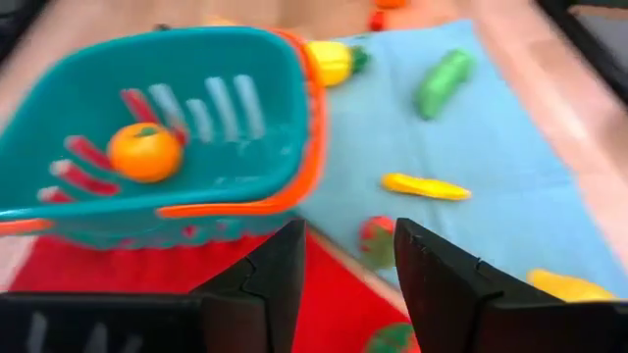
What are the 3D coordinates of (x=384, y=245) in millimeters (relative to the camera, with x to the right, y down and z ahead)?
(47, 46, 224)

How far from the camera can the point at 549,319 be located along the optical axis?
0.135 ft

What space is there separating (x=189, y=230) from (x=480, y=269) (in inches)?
7.49

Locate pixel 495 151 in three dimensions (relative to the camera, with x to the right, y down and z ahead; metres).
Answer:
(0.158, -0.026, 0.281)

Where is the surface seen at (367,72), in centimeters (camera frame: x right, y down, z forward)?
(5.6, -12.1, 35.4)

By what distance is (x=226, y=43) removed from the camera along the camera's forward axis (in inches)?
10.08

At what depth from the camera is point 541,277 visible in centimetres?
19.9

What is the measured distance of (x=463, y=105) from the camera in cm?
31.5

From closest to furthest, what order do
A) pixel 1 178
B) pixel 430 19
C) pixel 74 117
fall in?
1. pixel 1 178
2. pixel 74 117
3. pixel 430 19

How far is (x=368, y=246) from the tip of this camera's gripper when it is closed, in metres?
0.12

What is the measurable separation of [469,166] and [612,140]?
13.2cm

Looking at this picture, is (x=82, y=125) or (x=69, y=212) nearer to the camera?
(x=69, y=212)

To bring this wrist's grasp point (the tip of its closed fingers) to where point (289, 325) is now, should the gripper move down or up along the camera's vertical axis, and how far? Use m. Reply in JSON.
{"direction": "down", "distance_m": 0.020}

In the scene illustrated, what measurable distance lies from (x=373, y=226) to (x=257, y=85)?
161mm

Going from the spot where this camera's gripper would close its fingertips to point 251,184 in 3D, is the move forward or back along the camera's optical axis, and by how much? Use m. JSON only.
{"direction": "forward", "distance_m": 0.062}

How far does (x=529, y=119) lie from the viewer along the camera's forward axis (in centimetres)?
29.8

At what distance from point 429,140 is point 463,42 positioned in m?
0.16

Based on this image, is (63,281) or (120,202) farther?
(63,281)

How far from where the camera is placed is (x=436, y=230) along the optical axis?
0.800 ft

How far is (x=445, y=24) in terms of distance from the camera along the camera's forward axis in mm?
389

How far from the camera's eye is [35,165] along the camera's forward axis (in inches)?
9.50

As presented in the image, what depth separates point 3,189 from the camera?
0.21m

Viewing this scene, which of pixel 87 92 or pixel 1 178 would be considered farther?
pixel 87 92

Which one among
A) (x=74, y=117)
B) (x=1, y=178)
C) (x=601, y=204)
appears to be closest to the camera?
(x=1, y=178)

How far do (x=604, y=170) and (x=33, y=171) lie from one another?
0.46 m

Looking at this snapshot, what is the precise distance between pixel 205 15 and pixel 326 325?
45.1 centimetres

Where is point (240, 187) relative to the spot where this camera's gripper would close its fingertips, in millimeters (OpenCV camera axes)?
(-51, -15, 60)
